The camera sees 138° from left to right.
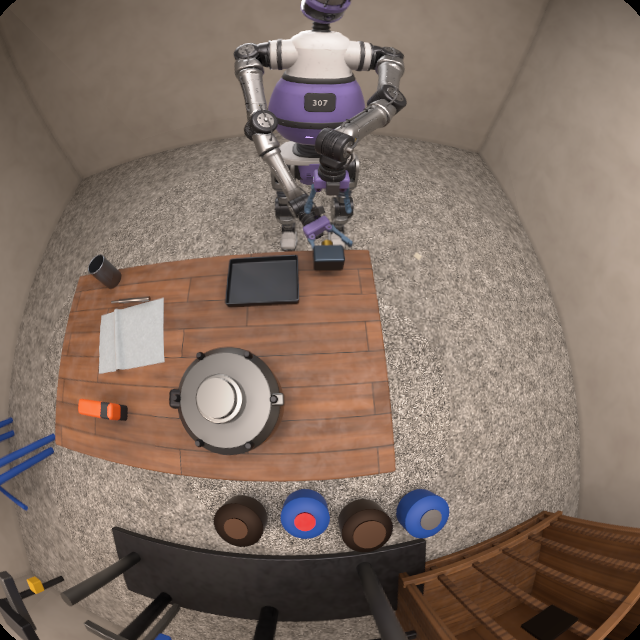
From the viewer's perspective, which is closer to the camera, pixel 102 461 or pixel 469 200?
pixel 102 461

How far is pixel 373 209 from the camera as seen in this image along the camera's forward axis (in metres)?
1.951

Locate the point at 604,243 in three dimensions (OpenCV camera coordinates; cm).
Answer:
(214.4, -57.7, 111.1)

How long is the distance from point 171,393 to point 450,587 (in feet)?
5.173

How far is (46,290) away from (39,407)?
1135 millimetres

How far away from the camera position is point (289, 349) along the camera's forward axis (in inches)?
28.96

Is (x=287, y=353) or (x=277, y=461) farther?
(x=287, y=353)

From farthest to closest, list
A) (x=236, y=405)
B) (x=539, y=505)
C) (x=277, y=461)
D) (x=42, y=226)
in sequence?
(x=42, y=226), (x=539, y=505), (x=277, y=461), (x=236, y=405)

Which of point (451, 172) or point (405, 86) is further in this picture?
point (451, 172)

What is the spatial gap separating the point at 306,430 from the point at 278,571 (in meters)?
1.181

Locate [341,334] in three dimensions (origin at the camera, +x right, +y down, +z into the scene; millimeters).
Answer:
(61, 41, 757)

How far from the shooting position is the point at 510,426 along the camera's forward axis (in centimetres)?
138.4

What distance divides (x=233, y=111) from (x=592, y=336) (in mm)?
3830

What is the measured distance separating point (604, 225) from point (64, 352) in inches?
128.24

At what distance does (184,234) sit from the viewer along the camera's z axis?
5.945 feet

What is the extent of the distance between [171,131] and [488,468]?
4098 mm

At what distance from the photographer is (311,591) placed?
3.125 ft

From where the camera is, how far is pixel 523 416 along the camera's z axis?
1406 mm

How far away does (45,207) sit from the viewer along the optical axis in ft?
5.446

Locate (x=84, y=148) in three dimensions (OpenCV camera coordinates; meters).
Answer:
(-2.821, -2.054, 1.800)

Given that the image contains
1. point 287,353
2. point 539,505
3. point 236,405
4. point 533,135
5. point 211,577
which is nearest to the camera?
point 236,405

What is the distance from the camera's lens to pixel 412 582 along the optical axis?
0.874 meters

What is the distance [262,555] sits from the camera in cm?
106.8
